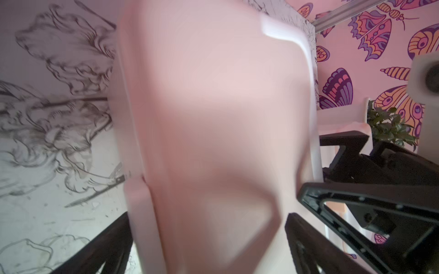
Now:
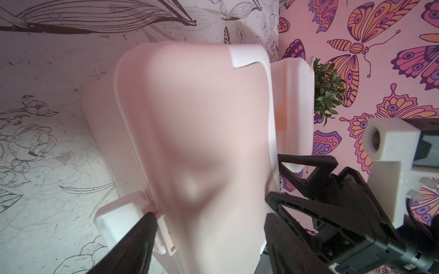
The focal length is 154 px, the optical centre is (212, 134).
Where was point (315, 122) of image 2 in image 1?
hidden
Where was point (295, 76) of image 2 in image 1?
hidden
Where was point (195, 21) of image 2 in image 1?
hidden
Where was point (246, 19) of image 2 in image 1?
hidden
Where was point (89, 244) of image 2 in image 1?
out of view
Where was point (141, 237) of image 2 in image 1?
on the gripper
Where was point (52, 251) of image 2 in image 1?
out of view
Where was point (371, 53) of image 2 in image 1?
out of view
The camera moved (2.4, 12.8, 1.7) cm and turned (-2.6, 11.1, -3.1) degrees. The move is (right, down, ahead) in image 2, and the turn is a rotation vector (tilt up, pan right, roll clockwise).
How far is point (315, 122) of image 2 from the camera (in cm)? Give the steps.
Match in image 1: hidden, so can't triangulate
Depth by eye ≈ 60.6 cm
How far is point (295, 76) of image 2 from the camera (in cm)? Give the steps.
Match in image 1: hidden, so can't triangulate
Depth by eye ≈ 28.1 cm
